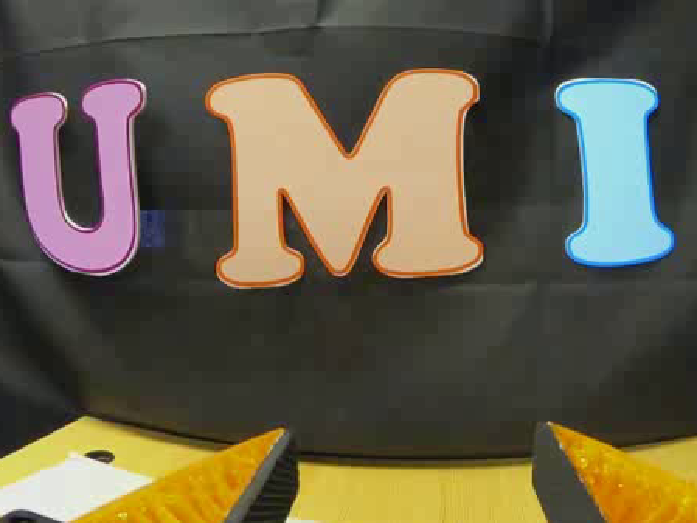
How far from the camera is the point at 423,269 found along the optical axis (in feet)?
2.151

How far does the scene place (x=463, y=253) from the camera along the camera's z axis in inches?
25.51

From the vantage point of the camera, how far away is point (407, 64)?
63.6 centimetres

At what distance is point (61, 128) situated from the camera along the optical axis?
0.671 metres

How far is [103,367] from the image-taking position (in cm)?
73.3

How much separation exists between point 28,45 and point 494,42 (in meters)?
0.779

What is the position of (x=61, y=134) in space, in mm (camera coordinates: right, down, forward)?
(-465, -213, 673)

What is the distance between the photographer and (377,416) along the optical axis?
0.714 meters

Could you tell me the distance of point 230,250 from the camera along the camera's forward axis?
0.684 metres

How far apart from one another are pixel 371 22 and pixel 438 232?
13.98 inches

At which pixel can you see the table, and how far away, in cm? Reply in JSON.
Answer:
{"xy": [413, 497], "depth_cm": 65.3}

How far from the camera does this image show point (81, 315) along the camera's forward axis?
715mm

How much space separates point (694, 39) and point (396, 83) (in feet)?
1.732

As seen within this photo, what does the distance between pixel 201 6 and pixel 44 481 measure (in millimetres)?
872

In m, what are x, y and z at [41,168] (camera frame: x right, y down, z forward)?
(-0.496, -0.152, 0.671)
